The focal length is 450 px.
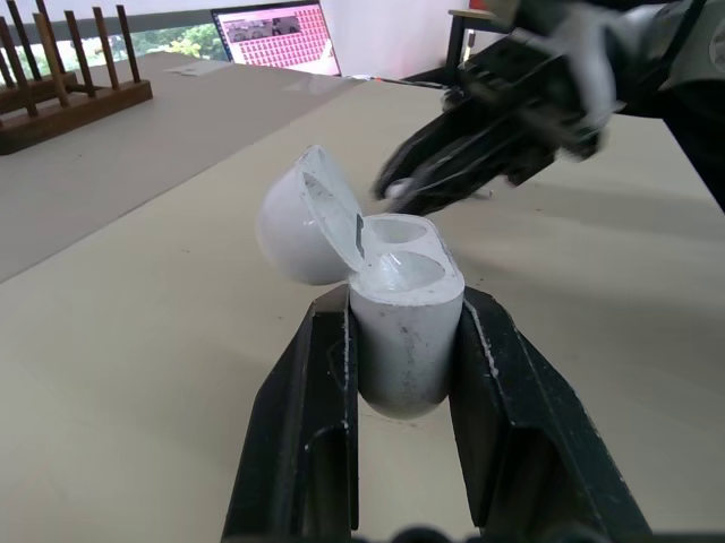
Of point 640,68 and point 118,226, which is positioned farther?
point 118,226

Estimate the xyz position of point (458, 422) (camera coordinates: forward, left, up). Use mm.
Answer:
(76, -16, -26)

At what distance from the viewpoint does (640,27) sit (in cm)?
20.3

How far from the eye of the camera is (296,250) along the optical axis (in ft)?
0.219

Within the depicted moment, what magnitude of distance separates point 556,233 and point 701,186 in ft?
0.591

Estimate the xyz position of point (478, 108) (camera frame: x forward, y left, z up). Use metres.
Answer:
(0.217, -0.056, 0.080)

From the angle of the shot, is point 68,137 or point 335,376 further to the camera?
point 68,137

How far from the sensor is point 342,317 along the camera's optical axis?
0.255 ft

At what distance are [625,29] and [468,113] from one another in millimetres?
77

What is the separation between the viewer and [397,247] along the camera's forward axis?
0.288ft

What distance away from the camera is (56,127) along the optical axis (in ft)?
1.239

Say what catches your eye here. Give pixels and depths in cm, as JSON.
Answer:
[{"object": "white earbud case", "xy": [393, 351], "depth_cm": 7.5}]

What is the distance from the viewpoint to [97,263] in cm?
23.4

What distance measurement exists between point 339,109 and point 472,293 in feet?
1.482

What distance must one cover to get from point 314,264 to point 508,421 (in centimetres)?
3.6

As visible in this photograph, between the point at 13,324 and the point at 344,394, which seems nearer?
the point at 344,394

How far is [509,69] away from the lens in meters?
0.201

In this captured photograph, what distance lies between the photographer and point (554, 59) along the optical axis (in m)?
0.190
